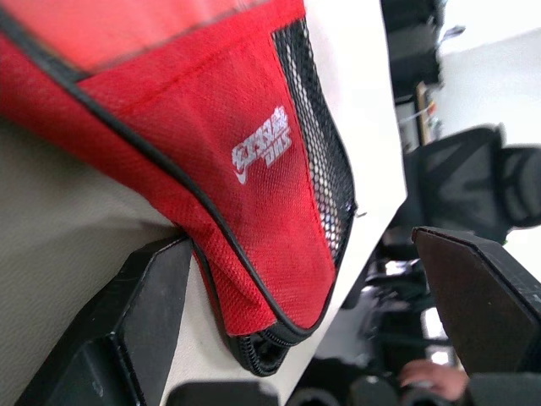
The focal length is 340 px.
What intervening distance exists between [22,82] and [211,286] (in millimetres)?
76

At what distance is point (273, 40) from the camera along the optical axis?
12.4cm

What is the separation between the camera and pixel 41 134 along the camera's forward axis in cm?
6.2

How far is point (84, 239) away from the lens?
8.0cm

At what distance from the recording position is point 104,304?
0.206 ft

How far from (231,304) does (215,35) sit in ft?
0.270

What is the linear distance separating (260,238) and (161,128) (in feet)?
0.174

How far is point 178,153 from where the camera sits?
0.080 meters

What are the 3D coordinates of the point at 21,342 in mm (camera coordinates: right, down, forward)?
(-51, 28, 67)

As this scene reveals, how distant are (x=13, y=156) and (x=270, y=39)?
92mm

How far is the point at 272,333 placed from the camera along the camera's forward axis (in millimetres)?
122

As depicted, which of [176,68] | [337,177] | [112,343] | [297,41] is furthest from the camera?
[337,177]

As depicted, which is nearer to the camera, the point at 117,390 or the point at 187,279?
the point at 117,390

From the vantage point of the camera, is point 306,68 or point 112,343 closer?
point 112,343

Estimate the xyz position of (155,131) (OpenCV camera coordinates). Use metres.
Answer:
(-0.025, -0.016, 0.073)

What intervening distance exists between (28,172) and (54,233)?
0.048ft

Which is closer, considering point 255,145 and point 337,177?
point 255,145

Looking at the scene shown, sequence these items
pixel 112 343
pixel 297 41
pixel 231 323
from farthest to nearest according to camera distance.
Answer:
pixel 297 41, pixel 231 323, pixel 112 343

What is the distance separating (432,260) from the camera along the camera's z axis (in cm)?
9.7

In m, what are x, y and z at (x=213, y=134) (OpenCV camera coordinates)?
(-0.015, -0.020, 0.091)

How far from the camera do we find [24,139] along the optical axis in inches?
2.68

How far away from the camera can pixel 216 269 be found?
102 millimetres

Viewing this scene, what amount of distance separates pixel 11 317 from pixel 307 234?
0.353ft
